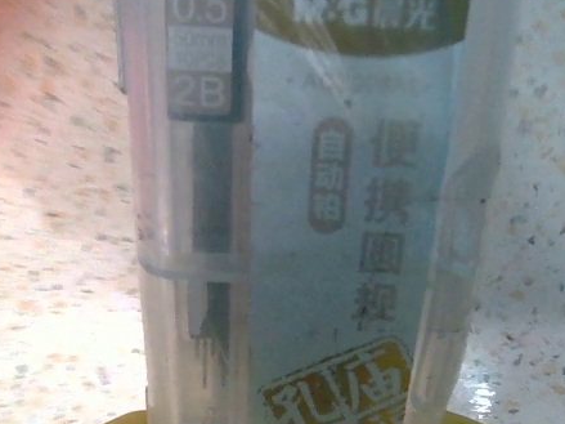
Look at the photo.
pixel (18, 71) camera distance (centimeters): 14.4
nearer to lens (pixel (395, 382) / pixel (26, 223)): pixel (395, 382)
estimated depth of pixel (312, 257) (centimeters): 6.5
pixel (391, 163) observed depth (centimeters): 6.1
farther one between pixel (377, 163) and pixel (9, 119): pixel (9, 119)
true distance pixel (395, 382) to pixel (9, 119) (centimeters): 13.2
